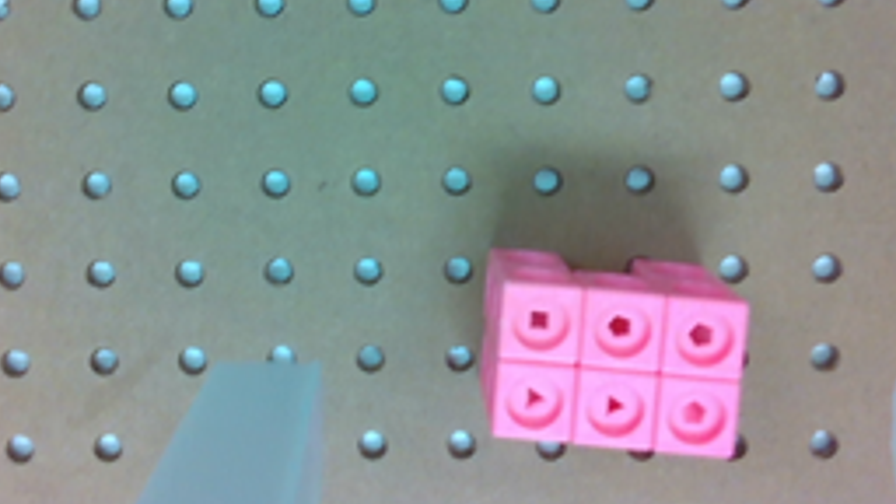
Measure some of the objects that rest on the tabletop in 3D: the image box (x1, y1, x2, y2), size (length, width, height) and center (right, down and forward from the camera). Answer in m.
1. pink toy block: [486, 248, 581, 364], [0.021, 0.021, 0.041], [0.019, 0.011, 0.277] m
2. pink toy block: [634, 259, 749, 378], [0.022, 0.021, 0.038], [0.058, 0.013, 0.281] m

